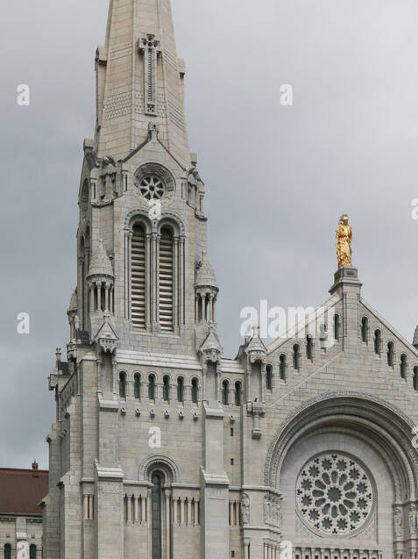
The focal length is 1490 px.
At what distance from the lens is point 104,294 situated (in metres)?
78.8

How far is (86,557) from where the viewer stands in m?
74.0

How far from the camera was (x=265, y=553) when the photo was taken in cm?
7800

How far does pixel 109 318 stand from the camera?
77.3 meters

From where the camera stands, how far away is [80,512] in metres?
74.5

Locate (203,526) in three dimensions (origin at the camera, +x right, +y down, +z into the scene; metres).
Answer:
(-0.29, 12.76, 76.52)

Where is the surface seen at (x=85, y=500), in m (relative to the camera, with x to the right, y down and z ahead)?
(-6.20, 11.08, 74.67)

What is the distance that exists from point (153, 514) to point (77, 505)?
452 centimetres

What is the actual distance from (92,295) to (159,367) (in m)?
5.22

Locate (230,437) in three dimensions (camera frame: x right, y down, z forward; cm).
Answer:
(115, 836, 7876)

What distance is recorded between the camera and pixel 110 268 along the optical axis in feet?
260

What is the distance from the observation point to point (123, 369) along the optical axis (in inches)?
3037

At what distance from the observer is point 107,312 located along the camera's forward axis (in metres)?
78.3

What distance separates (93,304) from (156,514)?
1144 cm

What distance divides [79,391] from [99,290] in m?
5.79

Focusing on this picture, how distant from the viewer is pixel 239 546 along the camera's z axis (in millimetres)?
77662

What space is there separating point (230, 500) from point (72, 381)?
1036 centimetres

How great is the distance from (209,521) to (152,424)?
5.79 metres
